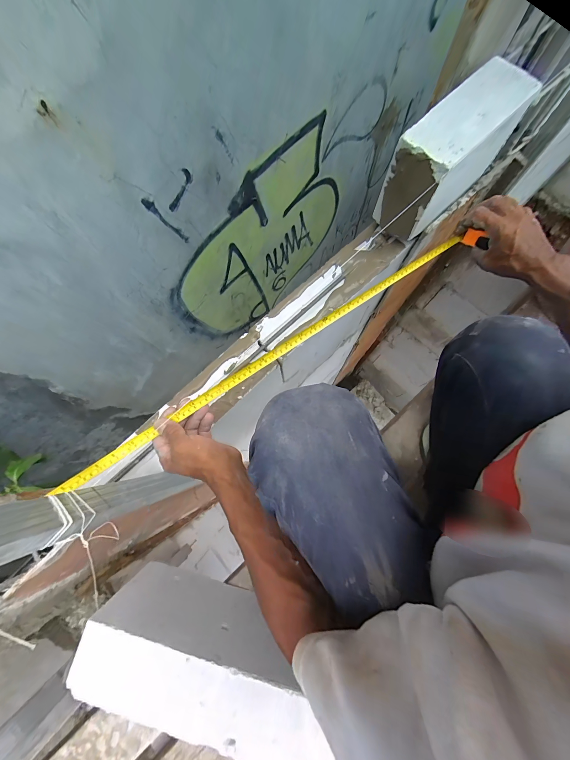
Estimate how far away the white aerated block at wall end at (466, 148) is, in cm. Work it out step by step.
Opposite edges: (528, 73), (377, 223)
Real span ≈ 39.2 cm
Apparent span = √((528 - 377)² + (223 - 73)²) = 213 px
Focal length ≈ 280 px
Depth = focal length · real span / apparent span = 280 · 39.2 / 213 = 51.5 cm
